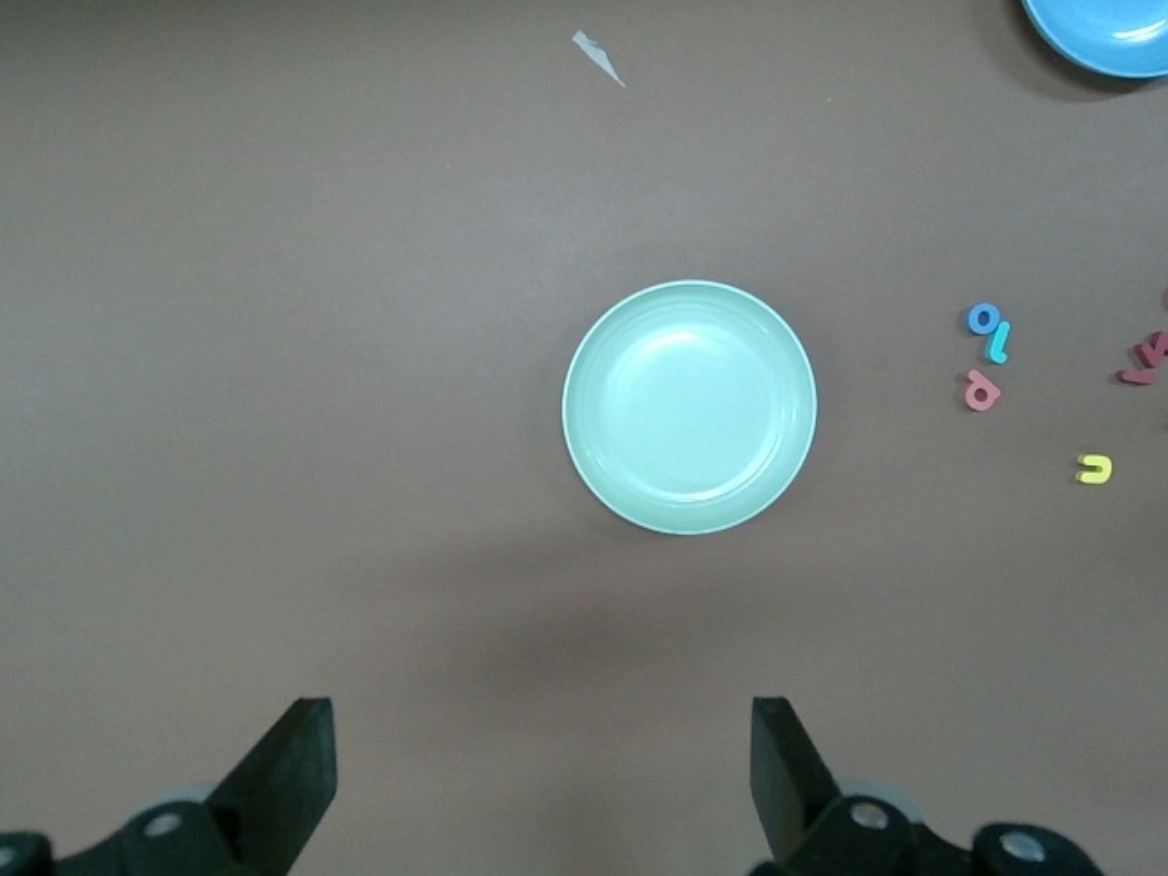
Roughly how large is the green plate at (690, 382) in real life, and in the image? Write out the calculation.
Physical span ≈ 19.5 cm
Edge pixels: (633, 520), (746, 295)
Span in pixels = √((746 − 633)² + (520 − 295)²) = 252 px
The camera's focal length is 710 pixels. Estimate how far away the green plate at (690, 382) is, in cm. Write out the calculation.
Distance from the camera = focal length × physical span ÷ span in pixels = 710 × 19.5 ÷ 252 = 54.9 cm
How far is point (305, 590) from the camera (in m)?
0.58
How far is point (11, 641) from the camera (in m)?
0.58
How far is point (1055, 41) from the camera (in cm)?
52.5
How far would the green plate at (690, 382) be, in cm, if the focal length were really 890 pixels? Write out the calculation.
Distance from the camera = focal length × physical span ÷ span in pixels = 890 × 19.5 ÷ 252 = 68.9 cm
